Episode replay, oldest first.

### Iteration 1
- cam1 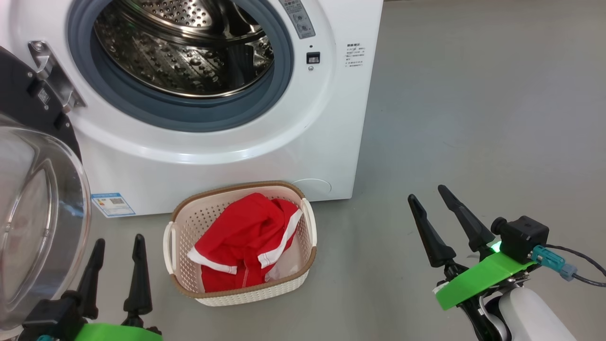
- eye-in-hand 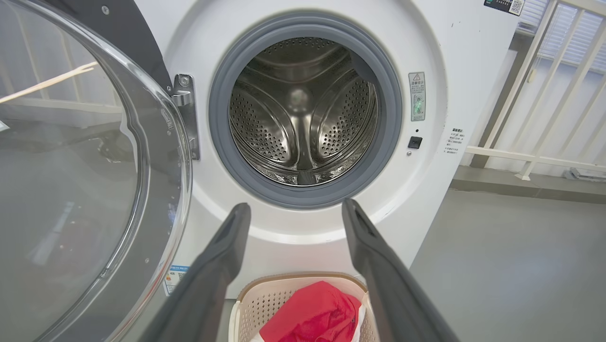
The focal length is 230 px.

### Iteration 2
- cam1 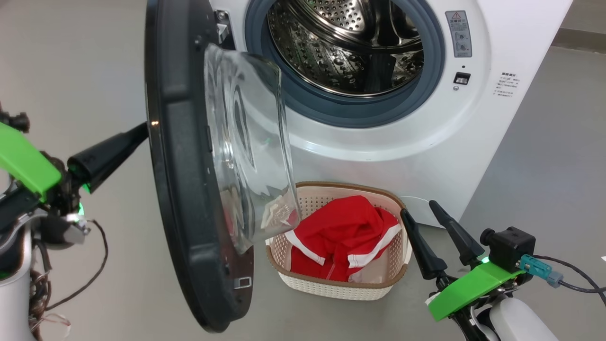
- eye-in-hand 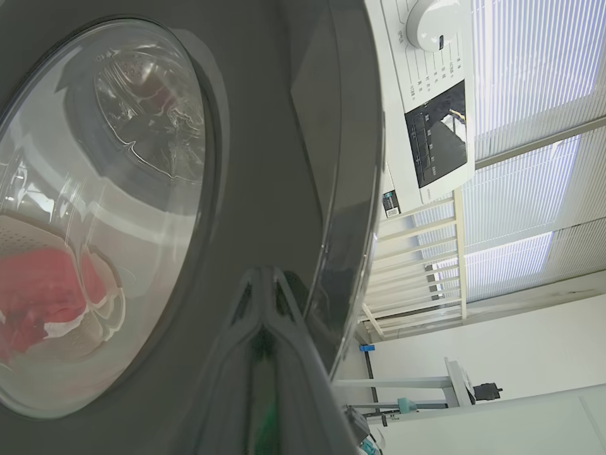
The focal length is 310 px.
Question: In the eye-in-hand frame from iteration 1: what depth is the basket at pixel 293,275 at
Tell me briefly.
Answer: Approximately 19.1 in.

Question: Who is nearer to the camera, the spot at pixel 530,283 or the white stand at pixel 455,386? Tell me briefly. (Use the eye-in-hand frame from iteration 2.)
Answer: It's the white stand at pixel 455,386.

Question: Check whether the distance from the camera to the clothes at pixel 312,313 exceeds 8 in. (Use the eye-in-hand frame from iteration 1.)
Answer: Yes.

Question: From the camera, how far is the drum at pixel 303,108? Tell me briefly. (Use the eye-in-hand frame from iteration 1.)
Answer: Depth: 26.1 in.

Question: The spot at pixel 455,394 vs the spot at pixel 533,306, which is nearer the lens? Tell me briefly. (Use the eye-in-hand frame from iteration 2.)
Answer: the spot at pixel 455,394

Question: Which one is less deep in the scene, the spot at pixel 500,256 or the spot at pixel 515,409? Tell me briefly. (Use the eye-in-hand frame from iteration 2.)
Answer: That's the spot at pixel 515,409.

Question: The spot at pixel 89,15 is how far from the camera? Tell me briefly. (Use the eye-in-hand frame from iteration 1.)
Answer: Approximately 7.1 in.

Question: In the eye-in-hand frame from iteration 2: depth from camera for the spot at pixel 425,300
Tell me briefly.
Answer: The spot at pixel 425,300 sits about 89.6 in away.

